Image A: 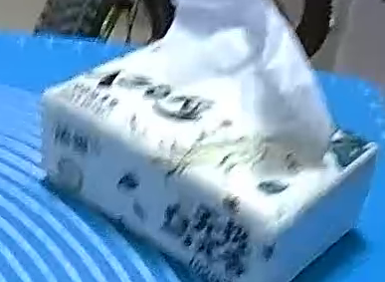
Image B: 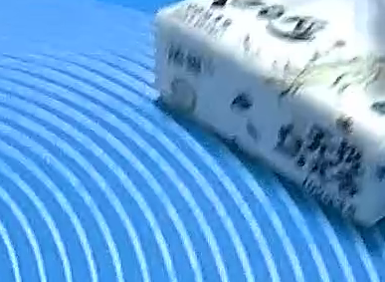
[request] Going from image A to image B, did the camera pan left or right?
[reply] left
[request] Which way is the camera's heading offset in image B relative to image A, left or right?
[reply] left
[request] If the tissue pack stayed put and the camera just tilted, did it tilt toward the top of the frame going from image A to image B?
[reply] no
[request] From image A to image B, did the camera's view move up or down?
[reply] down
